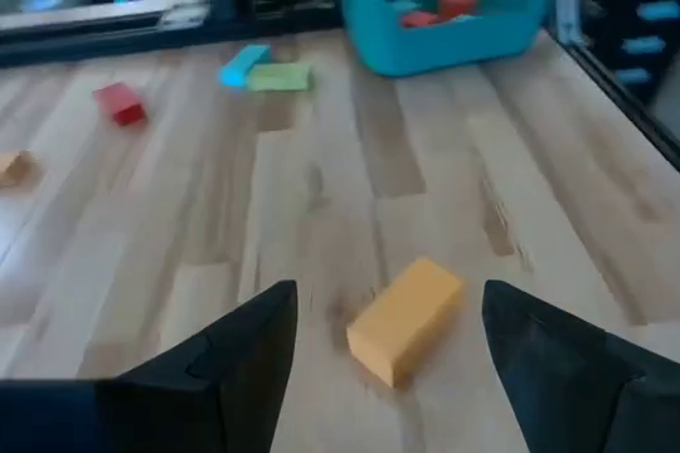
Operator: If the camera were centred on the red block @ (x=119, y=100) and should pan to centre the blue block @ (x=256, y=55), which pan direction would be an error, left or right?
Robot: left
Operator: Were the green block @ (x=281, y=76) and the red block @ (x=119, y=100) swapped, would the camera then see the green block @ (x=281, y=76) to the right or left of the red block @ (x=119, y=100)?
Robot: left
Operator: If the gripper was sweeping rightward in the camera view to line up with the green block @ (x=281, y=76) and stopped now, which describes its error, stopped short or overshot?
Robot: overshot
